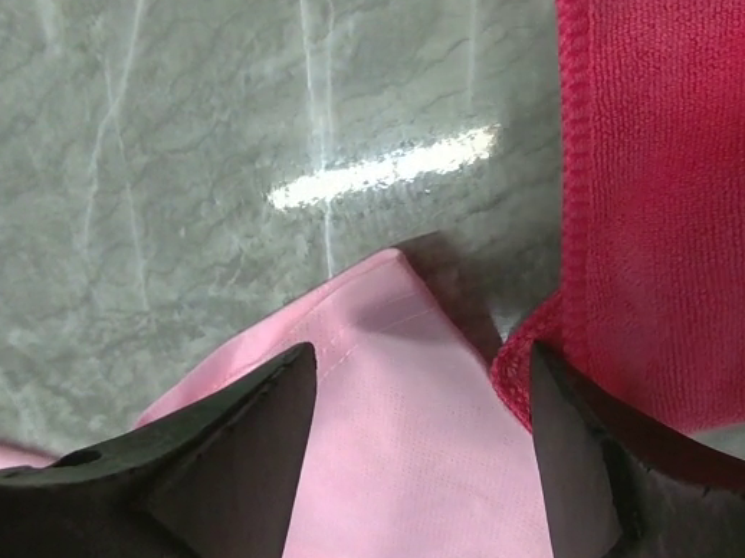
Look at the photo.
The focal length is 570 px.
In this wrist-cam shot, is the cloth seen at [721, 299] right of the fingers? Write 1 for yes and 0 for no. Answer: 1
